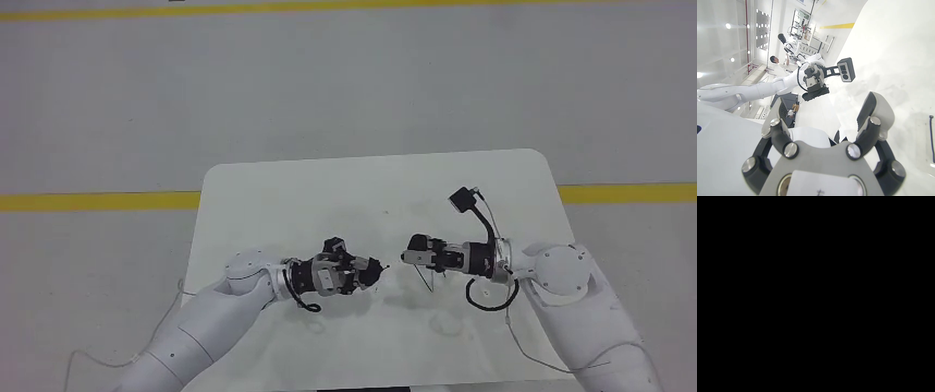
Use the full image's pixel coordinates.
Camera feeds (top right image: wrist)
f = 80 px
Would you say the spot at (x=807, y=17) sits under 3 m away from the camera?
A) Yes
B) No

B

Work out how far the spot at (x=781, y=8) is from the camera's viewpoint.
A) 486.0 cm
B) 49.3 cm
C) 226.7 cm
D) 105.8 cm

A

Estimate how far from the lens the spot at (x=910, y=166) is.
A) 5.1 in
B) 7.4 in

B

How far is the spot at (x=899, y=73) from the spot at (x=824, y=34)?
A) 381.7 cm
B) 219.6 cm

A

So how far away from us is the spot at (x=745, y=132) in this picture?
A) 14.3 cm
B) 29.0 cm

B

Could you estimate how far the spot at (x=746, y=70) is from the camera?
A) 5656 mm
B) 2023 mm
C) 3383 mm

A

